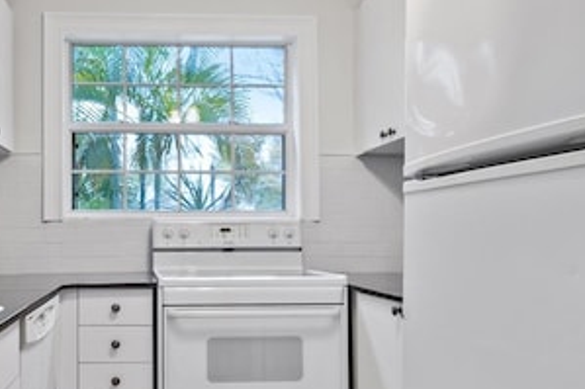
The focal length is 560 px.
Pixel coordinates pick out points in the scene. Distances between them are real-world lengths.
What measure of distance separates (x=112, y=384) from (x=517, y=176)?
1.86 metres

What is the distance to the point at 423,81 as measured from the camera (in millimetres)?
1207

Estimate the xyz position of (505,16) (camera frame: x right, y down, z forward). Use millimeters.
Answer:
(303, -262, 953)

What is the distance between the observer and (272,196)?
318 centimetres

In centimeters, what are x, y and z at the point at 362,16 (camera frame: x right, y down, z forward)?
(32, -90, 309)

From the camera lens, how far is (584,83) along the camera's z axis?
799 millimetres

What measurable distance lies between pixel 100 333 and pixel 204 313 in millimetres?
454

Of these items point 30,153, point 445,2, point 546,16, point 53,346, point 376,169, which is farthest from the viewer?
point 376,169

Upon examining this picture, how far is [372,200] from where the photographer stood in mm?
3198

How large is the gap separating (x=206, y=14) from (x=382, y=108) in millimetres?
1045

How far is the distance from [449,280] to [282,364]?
138 cm

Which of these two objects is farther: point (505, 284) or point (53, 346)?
point (53, 346)

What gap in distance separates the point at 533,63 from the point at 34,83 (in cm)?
254

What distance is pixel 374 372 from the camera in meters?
2.22

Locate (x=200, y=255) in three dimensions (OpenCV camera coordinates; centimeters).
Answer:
(-48, 31, 280)

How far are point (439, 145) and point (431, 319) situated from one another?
12.9 inches

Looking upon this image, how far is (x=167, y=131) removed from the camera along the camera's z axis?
3049 mm

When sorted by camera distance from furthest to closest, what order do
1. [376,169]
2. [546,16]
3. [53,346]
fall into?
[376,169]
[53,346]
[546,16]

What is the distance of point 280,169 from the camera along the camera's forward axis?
320cm

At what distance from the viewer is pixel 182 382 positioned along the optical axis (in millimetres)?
2175

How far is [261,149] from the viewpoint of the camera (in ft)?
10.5

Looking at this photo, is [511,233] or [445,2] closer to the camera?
[511,233]

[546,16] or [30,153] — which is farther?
[30,153]
